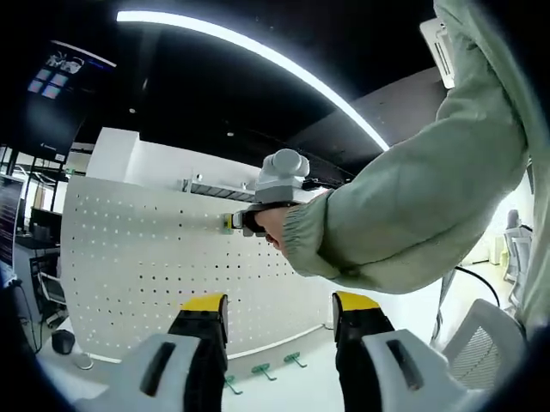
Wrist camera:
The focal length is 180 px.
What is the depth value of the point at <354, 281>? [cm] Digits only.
14.7

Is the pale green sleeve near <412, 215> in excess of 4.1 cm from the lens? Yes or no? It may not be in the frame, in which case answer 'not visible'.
yes

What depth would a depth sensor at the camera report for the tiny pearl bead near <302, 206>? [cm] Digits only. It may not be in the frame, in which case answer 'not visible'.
not visible

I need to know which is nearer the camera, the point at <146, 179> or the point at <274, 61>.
point at <274, 61>

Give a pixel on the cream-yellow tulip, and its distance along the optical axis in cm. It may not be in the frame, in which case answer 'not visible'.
not visible

